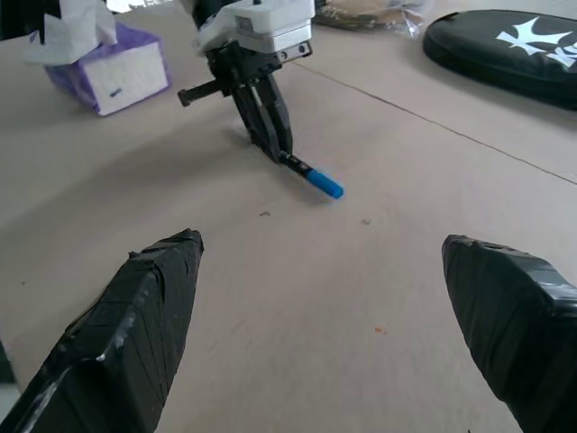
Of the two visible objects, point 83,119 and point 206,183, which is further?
point 83,119

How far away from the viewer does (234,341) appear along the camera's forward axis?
199 mm

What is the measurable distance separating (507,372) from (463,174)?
0.25 metres

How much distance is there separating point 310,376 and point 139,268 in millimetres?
139

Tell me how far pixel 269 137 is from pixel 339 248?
118 millimetres

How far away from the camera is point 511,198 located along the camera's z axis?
271 mm

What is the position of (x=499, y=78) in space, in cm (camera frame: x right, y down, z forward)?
(23.5, -15.1, 38.8)

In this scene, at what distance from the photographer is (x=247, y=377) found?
0.18m

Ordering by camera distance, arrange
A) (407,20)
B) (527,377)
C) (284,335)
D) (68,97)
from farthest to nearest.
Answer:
(407,20)
(68,97)
(284,335)
(527,377)

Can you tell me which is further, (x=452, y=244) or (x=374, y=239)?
(x=374, y=239)

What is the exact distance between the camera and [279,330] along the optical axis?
0.666 feet

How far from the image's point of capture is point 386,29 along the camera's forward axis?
1.713ft

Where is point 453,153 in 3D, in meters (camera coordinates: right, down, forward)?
(0.149, -0.055, 0.315)

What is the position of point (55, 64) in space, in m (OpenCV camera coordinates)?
(-0.214, -0.141, 0.327)

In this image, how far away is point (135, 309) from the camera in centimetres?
6.2

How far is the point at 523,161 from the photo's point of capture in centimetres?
30.3

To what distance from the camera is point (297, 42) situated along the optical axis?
0.24 metres

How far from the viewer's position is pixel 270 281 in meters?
0.23

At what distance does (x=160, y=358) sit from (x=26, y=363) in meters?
0.18

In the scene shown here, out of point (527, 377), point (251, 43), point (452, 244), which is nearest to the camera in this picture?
point (527, 377)

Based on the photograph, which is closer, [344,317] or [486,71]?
[344,317]

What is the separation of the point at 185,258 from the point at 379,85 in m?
0.38
